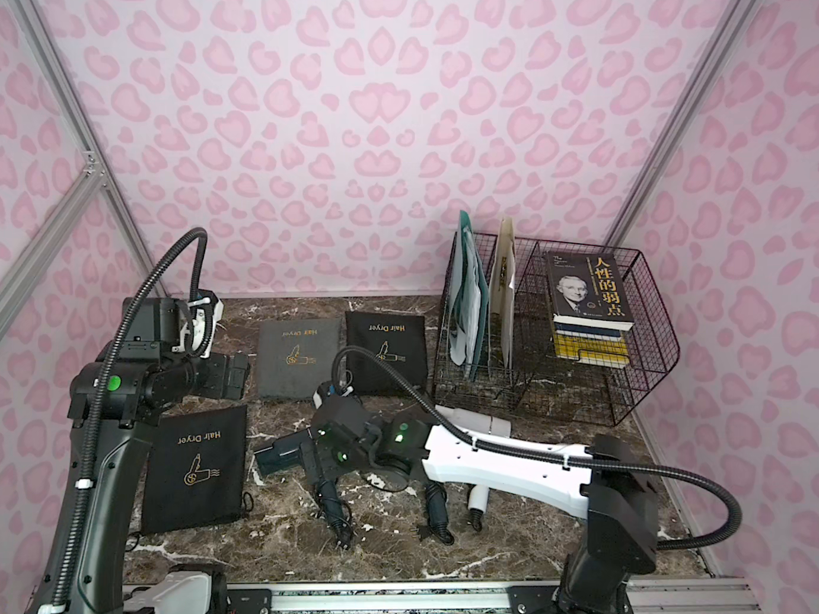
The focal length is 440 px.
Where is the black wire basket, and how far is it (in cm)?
(598, 313), 88.3 cm
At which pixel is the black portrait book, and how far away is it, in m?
(588, 289), 0.932 m
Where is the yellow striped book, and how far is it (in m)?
(568, 338), 0.990 m
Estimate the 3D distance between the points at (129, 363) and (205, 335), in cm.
9.9
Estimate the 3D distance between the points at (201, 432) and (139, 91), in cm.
69.6
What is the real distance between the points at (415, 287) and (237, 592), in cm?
84.9
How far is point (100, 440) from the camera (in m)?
0.417
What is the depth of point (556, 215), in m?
1.089
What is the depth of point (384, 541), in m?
0.829
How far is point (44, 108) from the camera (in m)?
0.816
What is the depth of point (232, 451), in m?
0.937
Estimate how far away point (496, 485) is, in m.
0.510
